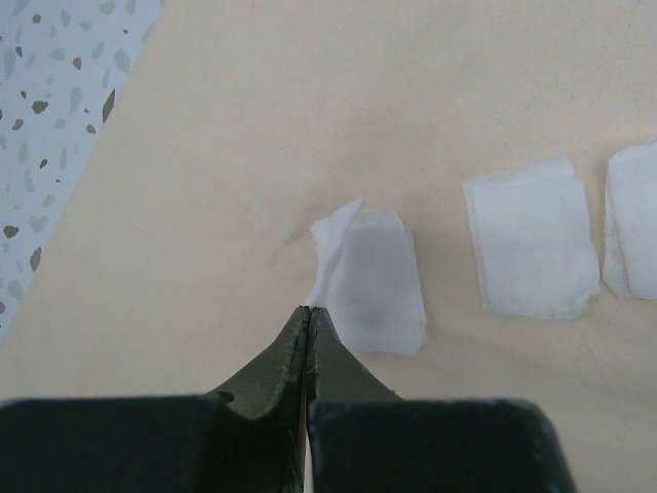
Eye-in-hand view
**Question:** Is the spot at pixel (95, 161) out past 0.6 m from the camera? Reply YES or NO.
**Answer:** NO.

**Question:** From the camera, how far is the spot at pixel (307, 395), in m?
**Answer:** 0.080 m.

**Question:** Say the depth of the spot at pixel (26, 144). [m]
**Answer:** 0.331 m.

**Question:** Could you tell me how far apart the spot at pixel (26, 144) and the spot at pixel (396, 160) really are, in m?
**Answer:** 0.317 m.

